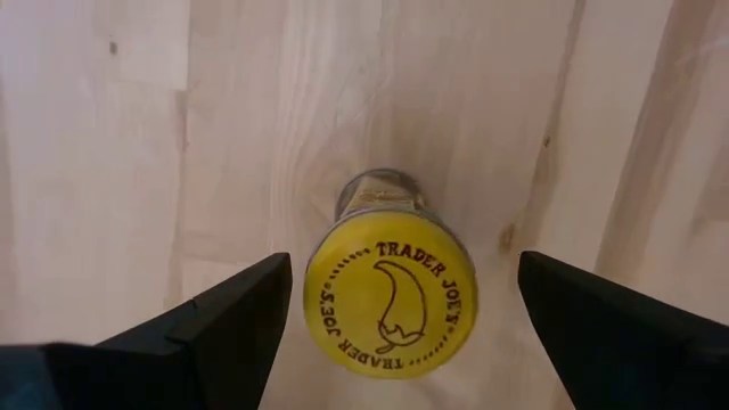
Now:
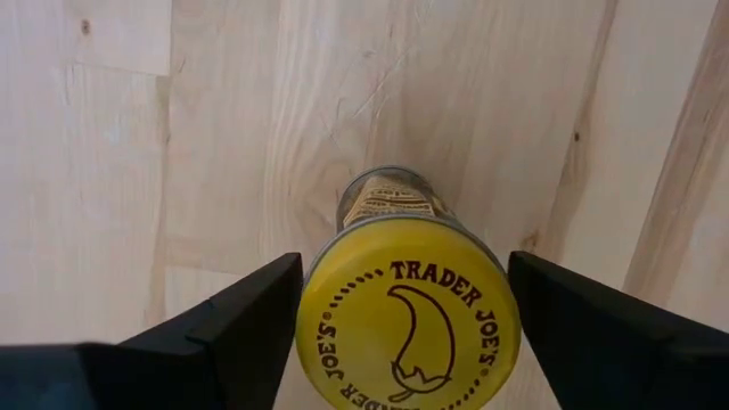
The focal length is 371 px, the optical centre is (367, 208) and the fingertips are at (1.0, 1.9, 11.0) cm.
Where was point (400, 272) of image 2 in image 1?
[383, 251]
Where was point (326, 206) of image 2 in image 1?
[326, 204]
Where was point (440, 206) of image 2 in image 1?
[422, 202]
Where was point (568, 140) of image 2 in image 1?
[540, 145]
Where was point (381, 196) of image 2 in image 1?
[371, 194]
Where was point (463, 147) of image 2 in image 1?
[446, 152]
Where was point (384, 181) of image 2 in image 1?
[375, 181]
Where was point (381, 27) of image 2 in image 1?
[373, 48]
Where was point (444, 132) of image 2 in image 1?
[430, 139]
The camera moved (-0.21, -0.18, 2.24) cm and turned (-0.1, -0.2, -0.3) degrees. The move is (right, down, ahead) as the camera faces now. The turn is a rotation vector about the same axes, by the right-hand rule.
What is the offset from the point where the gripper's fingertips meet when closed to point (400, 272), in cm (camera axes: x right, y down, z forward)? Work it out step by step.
Same point in image 1: (383, 251)
Lens distortion: small
Corrected for the turn = (383, 251) rotated by (0.1, 0.2, 0.3) degrees = (384, 250)
Shift in y = 250 - 272 = -22 px
Pixels from centre = 250 - 208 = 42 px
Depth = (focal length · move down - pixels from centre · move ahead) / shift = (371 · (-0.18) - 42 · 2.24) / (-22) = (-66.78 - 94.08) / (-22) = -160.86 / (-22) = 7.3 cm
Right of the camera = (x - centre x) · depth / focal length = (400 - 367) · 7.3 / 371 = 0.6 cm
Down from the camera = (y - centre y) · depth / focal length = (272 - 208) · 7.3 / 371 = 1.3 cm
From the fingertips = (right, down, depth) - fingertips = (0.6, 1.3, 7.3) - (1.0, 1.9, 11.0) = (-0.4, -0.6, -3.7) cm
Between the fingers? no
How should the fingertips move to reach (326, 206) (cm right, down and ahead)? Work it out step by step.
Same point in image 1: (326, 204)
Lens distortion: small
Corrected for the turn = (326, 204) rotated by (0.1, 0.2, 0.3) degrees = (327, 203)
Shift in y = 203 - 206 = -3 px, too small to triangulate
Estimated depth ≈ 17.8 cm
Right of the camera = (x - centre x) · depth / focal length = (326 - 367) · 17.8 / 371 = -2.0 cm
Down from the camera = (y - centre y) · depth / focal length = (206 - 208) · 17.8 / 371 = -0.1 cm
From the fingertips = (right, down, depth) - fingertips = (-2.0, -0.1, 17.8) - (1.0, 1.9, 11.0) = (-3.0, -2.0, 6.8) cm
Between the fingers? no
